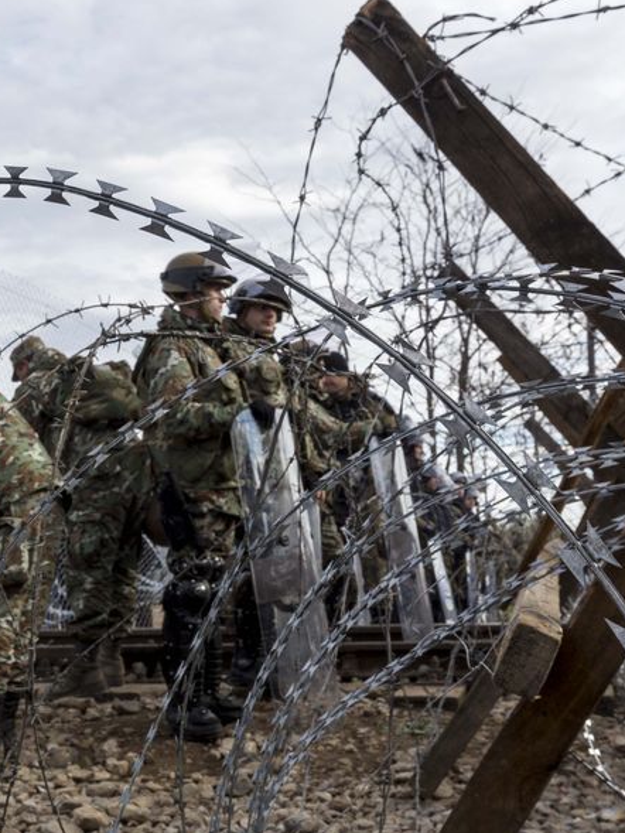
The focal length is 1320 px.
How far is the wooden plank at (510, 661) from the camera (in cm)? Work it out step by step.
Edge pixels: (562, 548), (424, 797)
True size: about 48.1 cm
Size in pixels = sqrt((562 - 424)^2 + (797 - 548)^2) = 285 px
Depth = focal length * true size / size in pixels = 1320 * 48.1 / 285 = 222.8 cm
